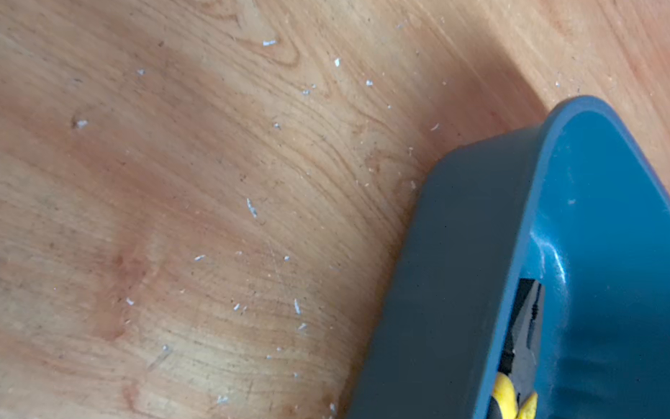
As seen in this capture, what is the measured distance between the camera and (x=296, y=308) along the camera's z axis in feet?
0.593

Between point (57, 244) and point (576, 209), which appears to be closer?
point (57, 244)

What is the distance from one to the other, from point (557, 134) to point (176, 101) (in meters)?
0.129

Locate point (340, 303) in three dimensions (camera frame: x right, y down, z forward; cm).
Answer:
(0.1, 3.6, 19.5)

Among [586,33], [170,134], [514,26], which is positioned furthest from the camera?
[586,33]

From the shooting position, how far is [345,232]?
198mm

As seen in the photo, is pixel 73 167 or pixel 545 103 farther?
pixel 545 103

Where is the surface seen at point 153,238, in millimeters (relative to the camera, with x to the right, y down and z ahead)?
(-57, 9, 146)

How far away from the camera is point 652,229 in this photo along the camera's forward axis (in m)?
0.261

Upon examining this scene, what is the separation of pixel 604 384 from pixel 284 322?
0.191 metres

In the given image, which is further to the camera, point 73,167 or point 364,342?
point 364,342

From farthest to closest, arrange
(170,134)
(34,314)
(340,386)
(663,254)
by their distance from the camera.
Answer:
1. (663,254)
2. (340,386)
3. (170,134)
4. (34,314)

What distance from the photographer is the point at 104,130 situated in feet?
0.456

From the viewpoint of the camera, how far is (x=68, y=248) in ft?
0.427

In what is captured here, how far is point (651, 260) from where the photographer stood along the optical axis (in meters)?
0.270

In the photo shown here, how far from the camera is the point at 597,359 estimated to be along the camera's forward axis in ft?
0.904

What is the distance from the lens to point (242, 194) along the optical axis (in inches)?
6.62

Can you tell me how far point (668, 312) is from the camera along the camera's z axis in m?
0.265

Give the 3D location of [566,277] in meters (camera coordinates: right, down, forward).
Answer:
(0.133, 0.038, 0.296)

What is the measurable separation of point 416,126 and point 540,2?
144mm

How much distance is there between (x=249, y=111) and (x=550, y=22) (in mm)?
232

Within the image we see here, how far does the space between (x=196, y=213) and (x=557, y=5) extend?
0.915 ft

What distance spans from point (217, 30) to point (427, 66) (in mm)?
111
